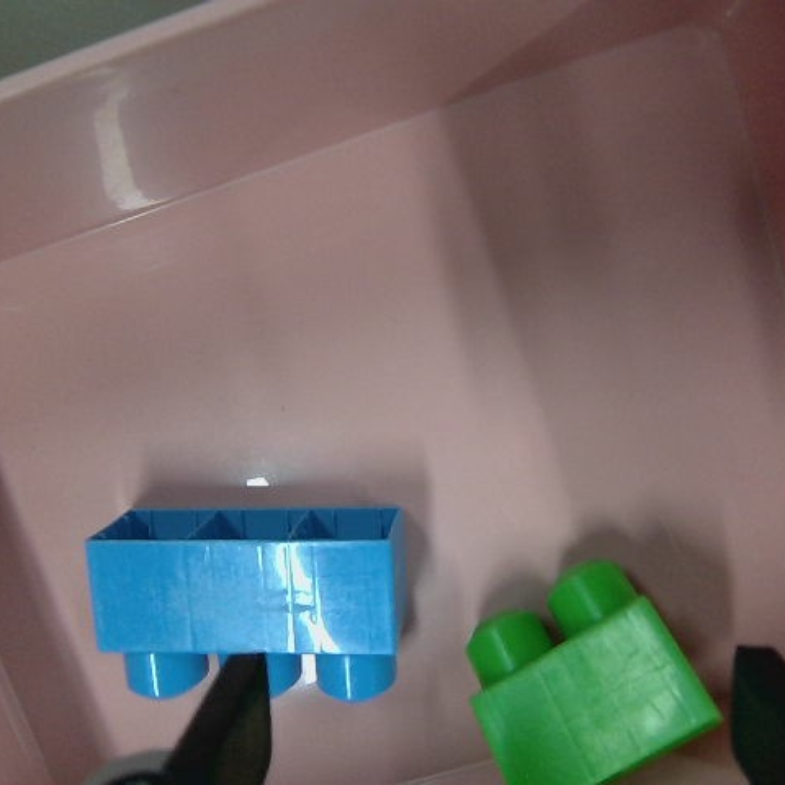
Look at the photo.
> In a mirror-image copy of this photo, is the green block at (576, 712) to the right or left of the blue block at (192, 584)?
left
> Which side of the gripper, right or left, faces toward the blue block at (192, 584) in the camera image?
left
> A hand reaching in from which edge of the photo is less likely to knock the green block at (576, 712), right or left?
left
